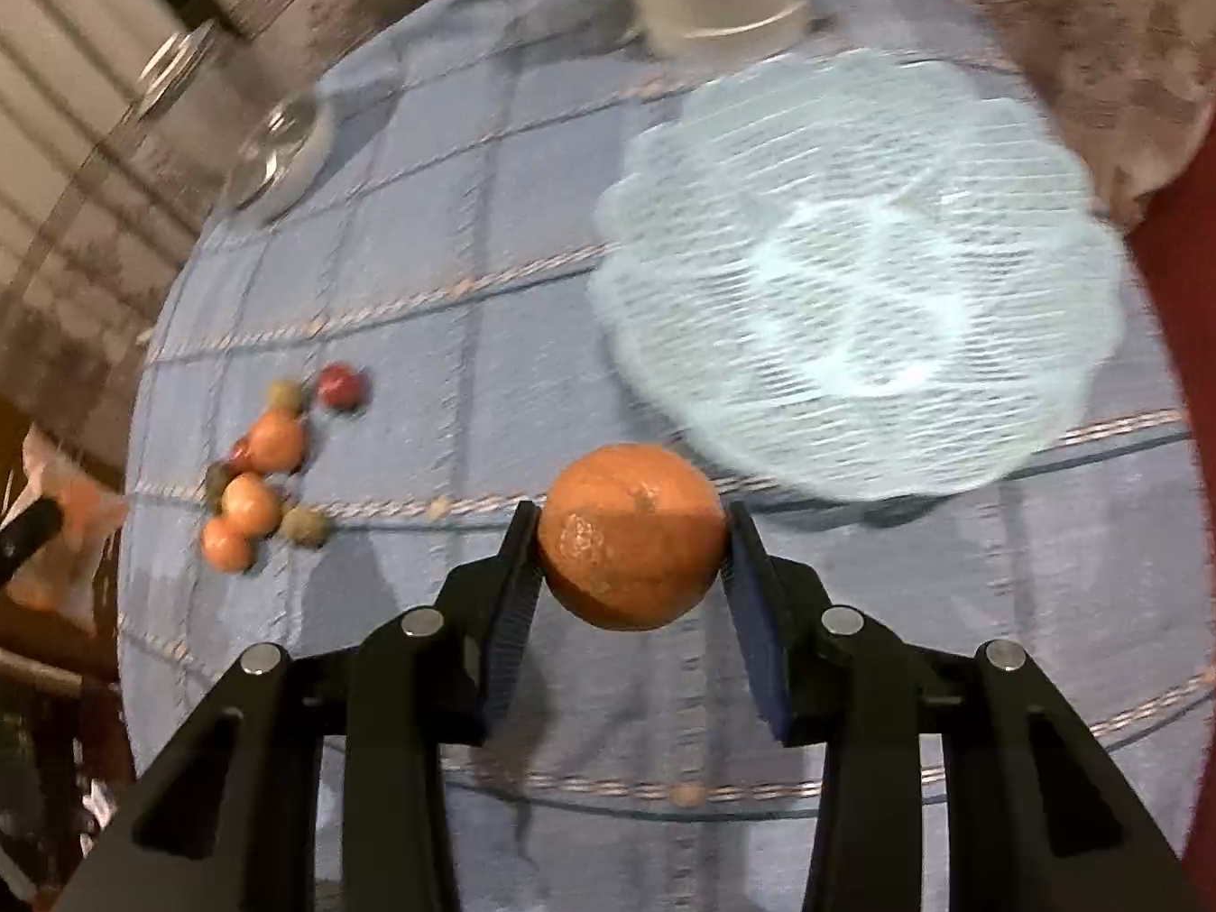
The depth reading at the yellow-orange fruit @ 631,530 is 10.1 centimeters.
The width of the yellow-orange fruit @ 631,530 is 3.8 centimeters.
